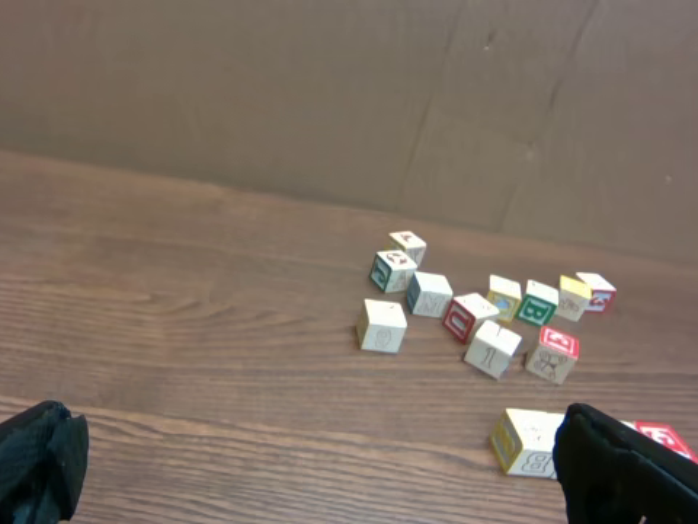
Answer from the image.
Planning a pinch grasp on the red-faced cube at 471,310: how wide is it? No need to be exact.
4 cm
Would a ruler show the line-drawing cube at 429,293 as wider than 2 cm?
yes
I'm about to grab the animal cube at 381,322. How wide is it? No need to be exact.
4 cm
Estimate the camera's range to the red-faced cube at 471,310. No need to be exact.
40 cm
